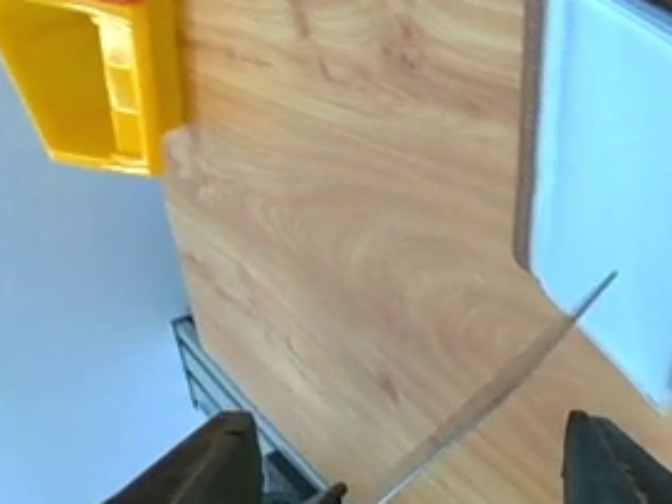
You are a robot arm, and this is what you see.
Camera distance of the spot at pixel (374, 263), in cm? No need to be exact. 44
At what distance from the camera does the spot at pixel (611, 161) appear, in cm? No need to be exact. 25
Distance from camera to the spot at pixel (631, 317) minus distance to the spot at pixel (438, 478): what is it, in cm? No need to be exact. -19
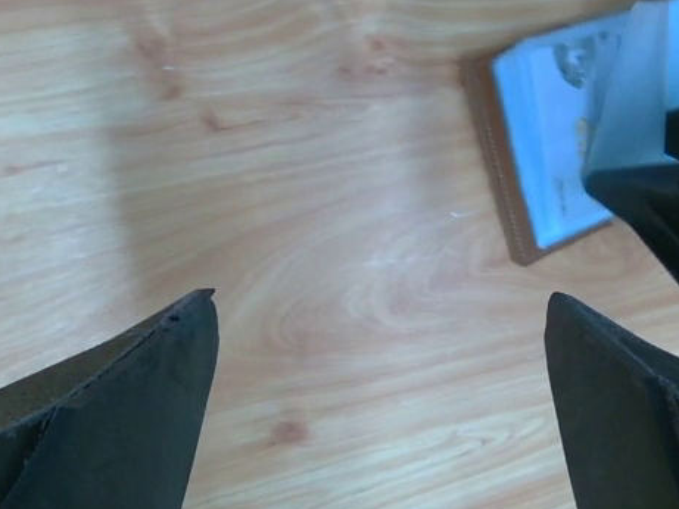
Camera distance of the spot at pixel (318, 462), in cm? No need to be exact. 30
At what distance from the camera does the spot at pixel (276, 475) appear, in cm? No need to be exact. 30
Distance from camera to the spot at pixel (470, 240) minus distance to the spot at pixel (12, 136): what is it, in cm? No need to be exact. 6
